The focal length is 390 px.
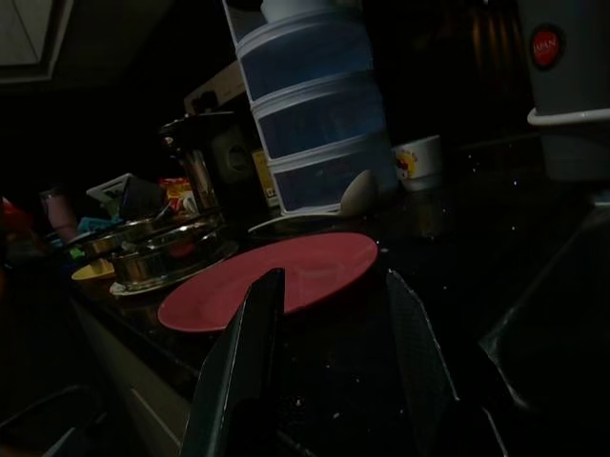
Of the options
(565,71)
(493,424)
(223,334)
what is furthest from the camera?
(565,71)

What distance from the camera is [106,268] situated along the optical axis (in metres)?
0.681

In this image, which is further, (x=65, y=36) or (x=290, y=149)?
(x=65, y=36)

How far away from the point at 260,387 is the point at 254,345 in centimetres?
1.0

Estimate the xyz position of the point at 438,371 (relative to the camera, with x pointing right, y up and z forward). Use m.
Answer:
(0.026, -0.029, 0.074)

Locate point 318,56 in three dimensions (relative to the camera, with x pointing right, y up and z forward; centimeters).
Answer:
(2.8, 28.6, 68.7)

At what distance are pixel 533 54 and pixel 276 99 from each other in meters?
0.371

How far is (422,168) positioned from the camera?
0.660 meters

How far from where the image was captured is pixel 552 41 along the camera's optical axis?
42.4cm

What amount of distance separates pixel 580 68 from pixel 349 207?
0.326m

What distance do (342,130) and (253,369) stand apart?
0.650 meters

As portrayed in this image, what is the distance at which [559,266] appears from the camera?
0.357 m

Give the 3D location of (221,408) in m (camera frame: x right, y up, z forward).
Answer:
(-0.014, -0.032, 0.065)

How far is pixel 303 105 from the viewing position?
645 mm

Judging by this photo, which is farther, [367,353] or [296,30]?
[296,30]

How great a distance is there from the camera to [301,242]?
48.7 centimetres

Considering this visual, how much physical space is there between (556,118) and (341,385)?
0.409 m

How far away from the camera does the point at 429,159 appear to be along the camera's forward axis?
2.153 feet

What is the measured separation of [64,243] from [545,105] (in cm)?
148.0

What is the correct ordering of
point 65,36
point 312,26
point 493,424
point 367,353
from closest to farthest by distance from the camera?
point 493,424, point 367,353, point 312,26, point 65,36

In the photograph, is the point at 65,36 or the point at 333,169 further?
the point at 65,36

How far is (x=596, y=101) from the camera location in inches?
16.27

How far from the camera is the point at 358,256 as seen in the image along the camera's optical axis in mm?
382
